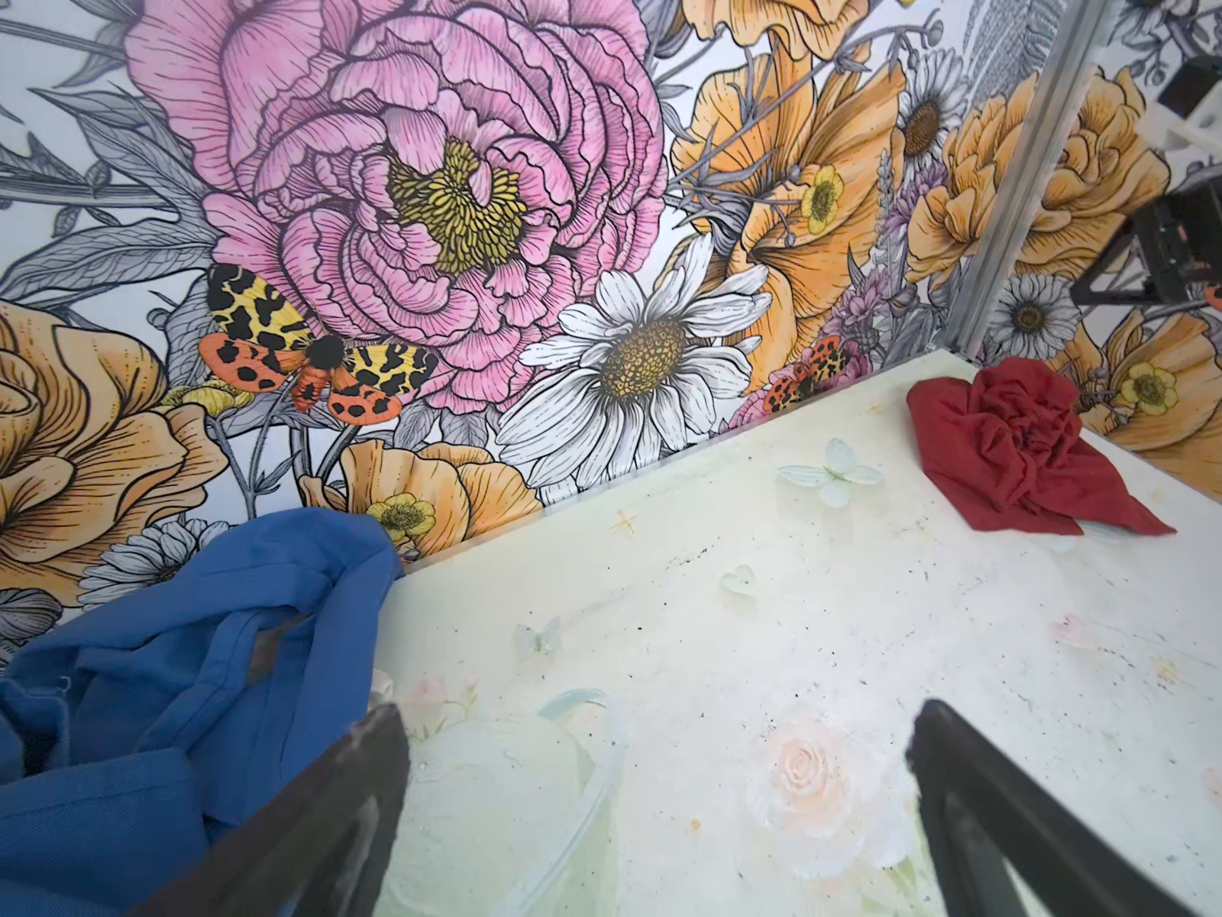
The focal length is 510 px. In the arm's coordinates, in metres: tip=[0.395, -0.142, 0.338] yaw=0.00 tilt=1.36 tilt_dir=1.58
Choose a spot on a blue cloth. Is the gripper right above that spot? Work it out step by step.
Blue cloth: at (163, 711)
Going straight down, the gripper lands: below the image
Gap right in the image ~ -0.320 m
Gap up in the image ~ 0.117 m
Image right, in the arm's axes = (cos(yaw), sin(yaw)) = (cos(0.00), sin(0.00)) = (1.000, 0.000)
Image up, in the arm's axes = (-sin(yaw), cos(yaw)) = (0.000, 1.000)
Move = gap right * image right + gap up * image up = -0.320 * (1.000, 0.000) + 0.117 * (0.000, 1.000) = (-0.320, 0.117) m
Goal = tip + move = (0.395, -0.142) + (-0.320, 0.117) = (0.075, -0.025) m
Distance to move = sqrt((-0.320)**2 + 0.117**2) = 0.341 m
Lined up (within 0.02 m)? 0.341 >= 0.02, so no
